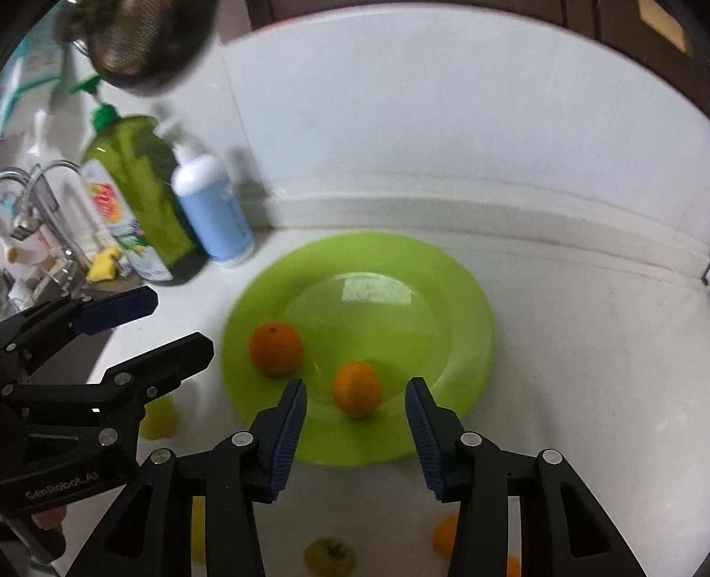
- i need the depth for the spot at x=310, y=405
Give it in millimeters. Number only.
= 190
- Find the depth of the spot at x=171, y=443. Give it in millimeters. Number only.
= 180
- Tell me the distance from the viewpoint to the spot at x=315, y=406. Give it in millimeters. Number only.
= 189
